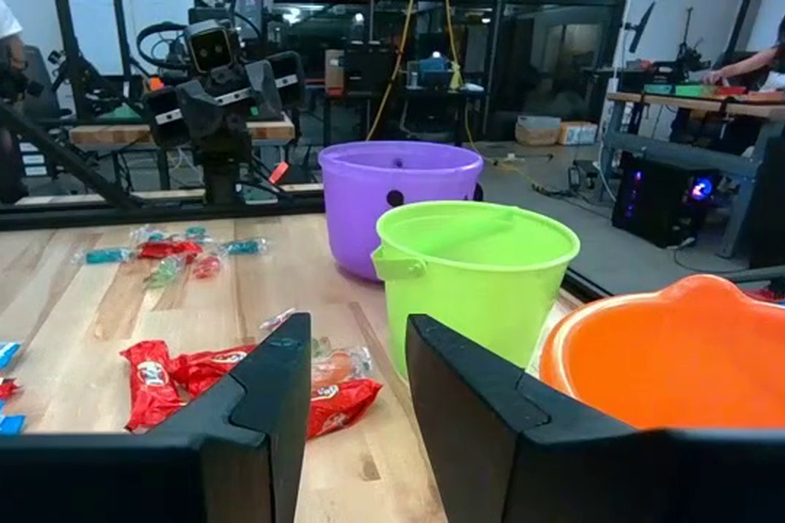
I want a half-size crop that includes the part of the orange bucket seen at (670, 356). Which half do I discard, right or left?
Left.
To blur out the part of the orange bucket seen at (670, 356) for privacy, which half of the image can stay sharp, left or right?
Left.
